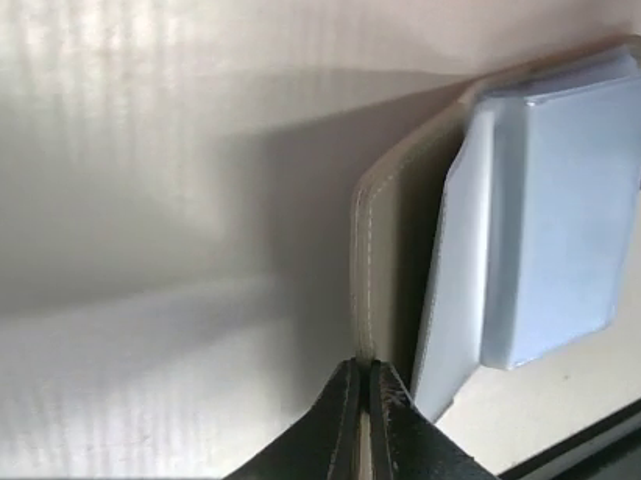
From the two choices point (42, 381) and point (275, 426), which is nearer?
point (42, 381)

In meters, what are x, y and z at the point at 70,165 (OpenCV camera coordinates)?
(-0.048, -0.014, 0.121)

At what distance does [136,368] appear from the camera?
14.2 centimetres

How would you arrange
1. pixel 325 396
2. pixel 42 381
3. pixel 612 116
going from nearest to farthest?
pixel 325 396 → pixel 42 381 → pixel 612 116

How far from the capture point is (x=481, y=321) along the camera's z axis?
0.607 ft

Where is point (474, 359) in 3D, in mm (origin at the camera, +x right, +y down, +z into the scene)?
(51, 39, 189)

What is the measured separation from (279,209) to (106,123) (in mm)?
44

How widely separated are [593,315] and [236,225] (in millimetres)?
137

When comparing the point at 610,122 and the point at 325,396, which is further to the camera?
the point at 610,122

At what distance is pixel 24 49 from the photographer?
11.0 centimetres

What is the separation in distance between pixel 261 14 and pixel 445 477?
3.89 inches

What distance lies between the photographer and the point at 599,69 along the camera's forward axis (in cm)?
18.3

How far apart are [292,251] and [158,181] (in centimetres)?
4.0

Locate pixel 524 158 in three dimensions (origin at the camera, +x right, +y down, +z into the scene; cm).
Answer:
(5.7, -2.3, 16.4)

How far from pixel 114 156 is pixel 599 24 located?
15.3 cm

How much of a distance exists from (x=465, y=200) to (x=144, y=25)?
0.290 ft

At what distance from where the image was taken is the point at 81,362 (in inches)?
5.30

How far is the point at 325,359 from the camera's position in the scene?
0.570ft

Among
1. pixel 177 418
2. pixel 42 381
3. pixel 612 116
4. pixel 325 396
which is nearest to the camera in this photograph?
pixel 325 396

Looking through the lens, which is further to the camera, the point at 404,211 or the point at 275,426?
the point at 275,426

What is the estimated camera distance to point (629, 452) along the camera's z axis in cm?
31.5

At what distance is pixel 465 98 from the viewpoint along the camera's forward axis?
0.164 metres

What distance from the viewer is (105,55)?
11.7 centimetres
